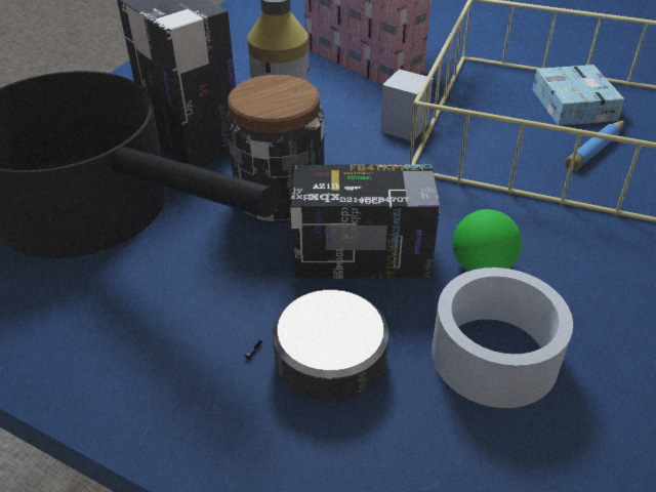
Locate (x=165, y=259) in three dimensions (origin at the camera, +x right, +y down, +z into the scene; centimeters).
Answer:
(-14.4, 1.2, 61.6)

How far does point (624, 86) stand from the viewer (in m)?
0.843

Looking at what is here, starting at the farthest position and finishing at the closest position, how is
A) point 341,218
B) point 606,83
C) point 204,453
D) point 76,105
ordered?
point 606,83 → point 76,105 → point 341,218 → point 204,453

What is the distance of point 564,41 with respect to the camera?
0.935m

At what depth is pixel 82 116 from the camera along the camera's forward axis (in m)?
0.709

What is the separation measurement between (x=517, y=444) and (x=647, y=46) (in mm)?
667

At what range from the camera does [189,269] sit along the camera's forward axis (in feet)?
1.992

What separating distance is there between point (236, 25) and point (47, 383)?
24.66 inches

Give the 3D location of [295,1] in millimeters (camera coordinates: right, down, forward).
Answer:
(-48, -365, 1041)

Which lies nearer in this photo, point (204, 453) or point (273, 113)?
point (204, 453)

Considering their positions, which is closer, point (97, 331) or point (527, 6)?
point (97, 331)

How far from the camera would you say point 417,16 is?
2.658ft

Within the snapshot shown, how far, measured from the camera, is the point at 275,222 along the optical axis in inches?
25.73

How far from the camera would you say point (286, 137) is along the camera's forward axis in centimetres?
59.0

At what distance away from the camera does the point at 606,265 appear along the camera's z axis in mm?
607

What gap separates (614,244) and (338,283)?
0.831 feet

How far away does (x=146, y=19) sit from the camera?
0.637 m

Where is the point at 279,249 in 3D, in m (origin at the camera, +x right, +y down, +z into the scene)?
(-0.044, 0.003, 0.626)

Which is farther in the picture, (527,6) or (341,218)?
(527,6)

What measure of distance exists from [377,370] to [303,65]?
368mm

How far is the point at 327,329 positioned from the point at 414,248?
0.114m

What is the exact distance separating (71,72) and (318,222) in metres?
0.310

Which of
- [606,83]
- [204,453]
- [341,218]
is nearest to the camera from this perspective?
[204,453]
